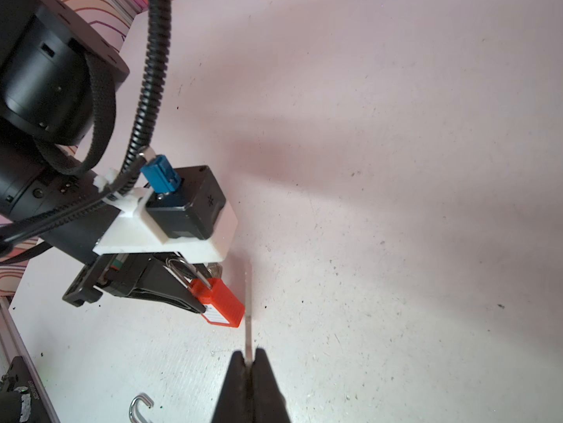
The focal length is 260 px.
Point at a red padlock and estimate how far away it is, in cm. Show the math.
Position in the image: (225, 308)
Edges: (195, 279), (237, 327)
Apparent size = sqrt((237 - 195)^2 + (327 - 279)^2) = 64 px
Real size ≈ 5.7 cm
Depth = focal length * real size / apparent size = 260 * 5.7 / 64 = 23.2 cm
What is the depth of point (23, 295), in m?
0.553
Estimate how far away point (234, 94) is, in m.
0.363
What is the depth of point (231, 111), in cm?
35.6
